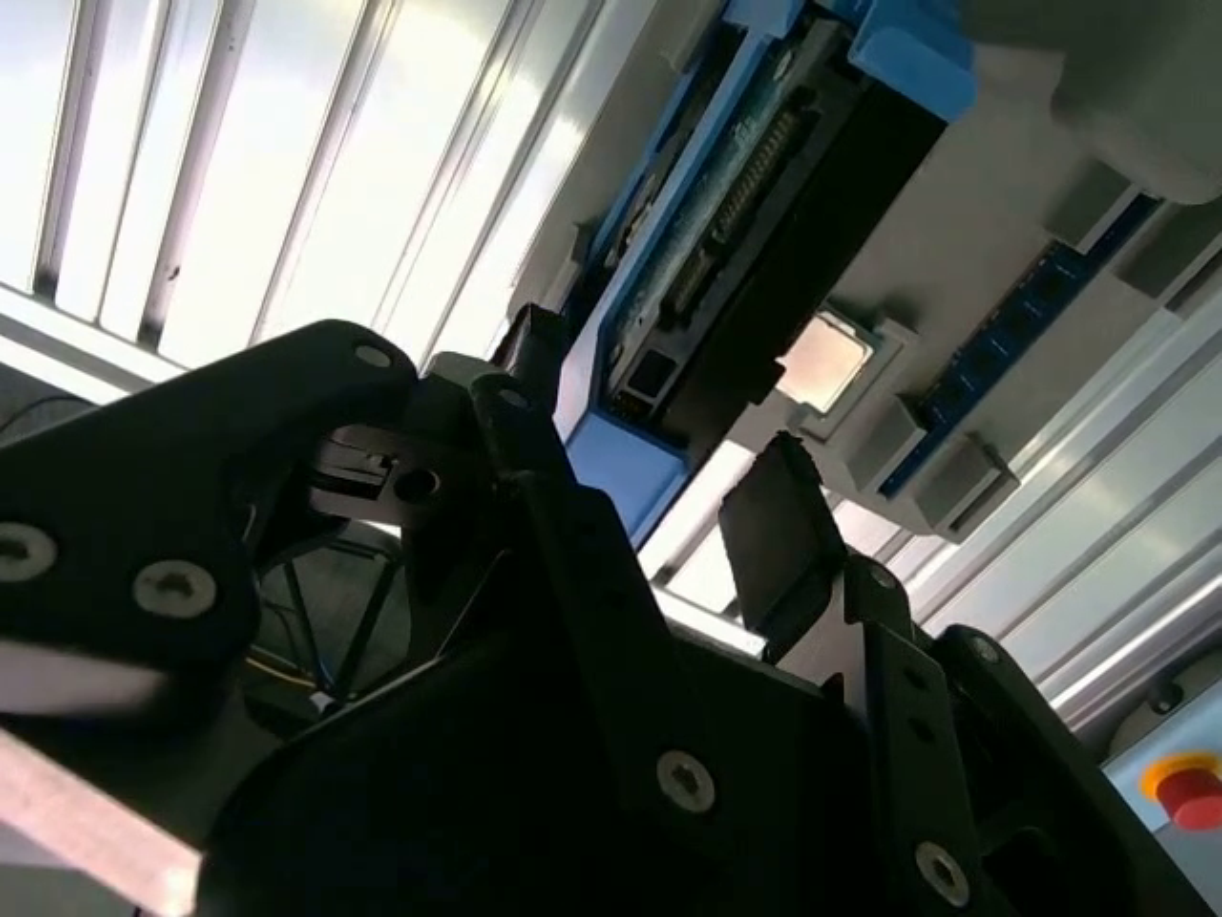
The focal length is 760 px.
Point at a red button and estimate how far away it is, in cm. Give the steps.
Pixel: (1190, 793)
Edges: (1189, 768), (1189, 830)
Size in the image = 830 - 768 = 62 px
True size ≈ 2.7 cm
Depth = focal length · true size / size in the image = 760 · 2.7 / 62 = 33.1 cm
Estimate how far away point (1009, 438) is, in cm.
30.3
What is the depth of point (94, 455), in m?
0.069
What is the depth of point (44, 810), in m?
0.057
